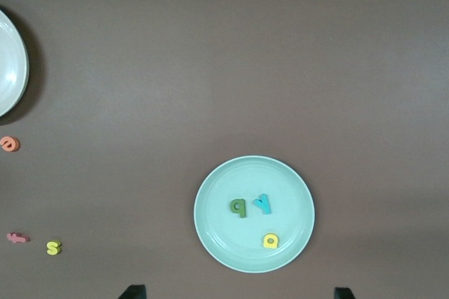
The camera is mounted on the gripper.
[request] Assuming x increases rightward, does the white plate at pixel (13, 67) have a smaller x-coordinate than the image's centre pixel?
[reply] yes
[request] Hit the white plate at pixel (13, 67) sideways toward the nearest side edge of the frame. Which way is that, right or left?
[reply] left
